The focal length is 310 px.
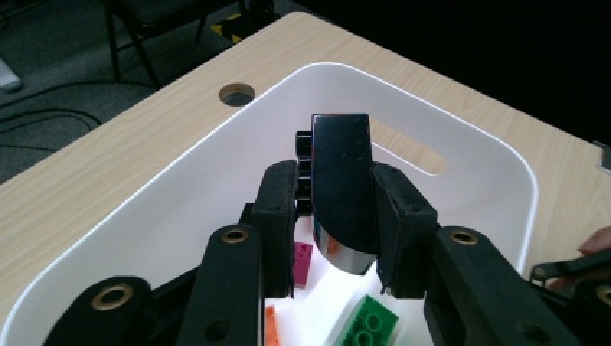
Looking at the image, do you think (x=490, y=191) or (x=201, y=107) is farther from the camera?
(x=201, y=107)

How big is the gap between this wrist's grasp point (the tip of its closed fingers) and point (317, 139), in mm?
21

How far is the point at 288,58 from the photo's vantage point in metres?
0.490

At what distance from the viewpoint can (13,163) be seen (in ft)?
3.535

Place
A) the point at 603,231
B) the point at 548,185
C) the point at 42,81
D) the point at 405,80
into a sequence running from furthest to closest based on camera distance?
1. the point at 42,81
2. the point at 405,80
3. the point at 548,185
4. the point at 603,231

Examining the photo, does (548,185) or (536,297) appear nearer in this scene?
(536,297)

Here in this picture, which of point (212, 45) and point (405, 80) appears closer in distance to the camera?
point (405, 80)

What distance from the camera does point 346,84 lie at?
25.2 cm

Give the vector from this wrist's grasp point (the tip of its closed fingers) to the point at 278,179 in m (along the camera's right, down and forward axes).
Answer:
(-0.018, -0.006, -0.018)

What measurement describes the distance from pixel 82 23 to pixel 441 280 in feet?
6.731

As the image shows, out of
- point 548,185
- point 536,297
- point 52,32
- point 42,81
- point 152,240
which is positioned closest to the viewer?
point 536,297

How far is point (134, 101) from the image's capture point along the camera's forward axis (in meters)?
1.287

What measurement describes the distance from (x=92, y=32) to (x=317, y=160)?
1.906 m

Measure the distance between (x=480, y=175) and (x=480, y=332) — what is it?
0.208 meters

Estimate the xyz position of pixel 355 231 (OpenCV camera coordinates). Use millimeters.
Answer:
(14, 17, 91)

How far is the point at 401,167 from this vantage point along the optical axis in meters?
0.275

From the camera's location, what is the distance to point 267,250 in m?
0.078

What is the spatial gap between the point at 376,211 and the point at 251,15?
153.5cm

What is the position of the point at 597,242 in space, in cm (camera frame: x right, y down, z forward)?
(20.2, 4.8, 21.5)

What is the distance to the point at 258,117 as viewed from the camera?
0.736 ft

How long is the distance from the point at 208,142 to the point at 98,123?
1263mm

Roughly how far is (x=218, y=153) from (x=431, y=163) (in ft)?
0.922

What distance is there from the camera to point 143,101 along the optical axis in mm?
410

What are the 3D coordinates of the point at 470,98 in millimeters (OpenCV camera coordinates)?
(250, -113, 471)

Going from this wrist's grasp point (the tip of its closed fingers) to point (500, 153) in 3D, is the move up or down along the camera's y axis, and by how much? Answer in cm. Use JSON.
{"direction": "up", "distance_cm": 2.1}

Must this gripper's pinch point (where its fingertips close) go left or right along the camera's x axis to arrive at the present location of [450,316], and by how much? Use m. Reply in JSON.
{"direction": "right", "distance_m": 0.022}

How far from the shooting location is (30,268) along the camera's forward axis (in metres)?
0.277
